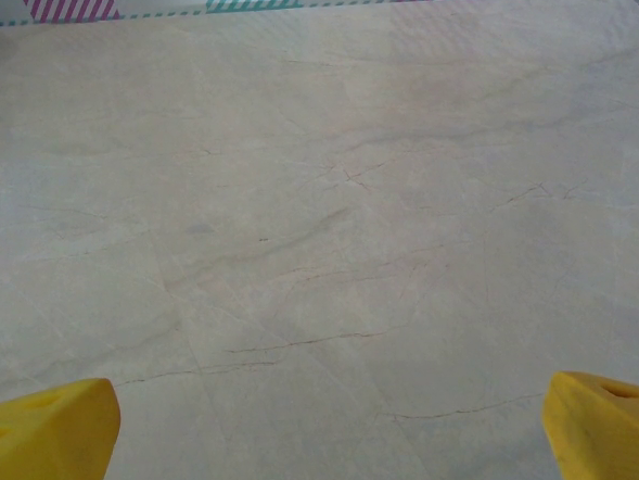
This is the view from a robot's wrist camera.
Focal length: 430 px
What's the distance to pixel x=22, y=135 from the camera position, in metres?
0.278 metres.
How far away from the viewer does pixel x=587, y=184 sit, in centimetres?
21.8 centimetres.
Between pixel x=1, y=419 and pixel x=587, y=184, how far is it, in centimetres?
24.9 centimetres.
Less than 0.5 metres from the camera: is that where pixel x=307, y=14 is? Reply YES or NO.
YES.
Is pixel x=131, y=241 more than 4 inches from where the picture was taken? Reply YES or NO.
YES.
